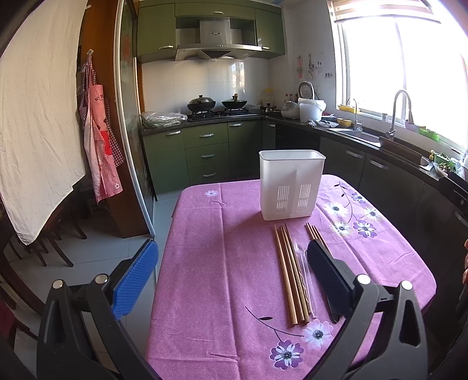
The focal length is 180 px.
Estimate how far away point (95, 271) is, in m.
1.02
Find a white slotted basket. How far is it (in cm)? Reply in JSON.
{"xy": [290, 174], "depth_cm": 36.4}
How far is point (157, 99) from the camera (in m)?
1.85
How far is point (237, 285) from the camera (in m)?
0.28
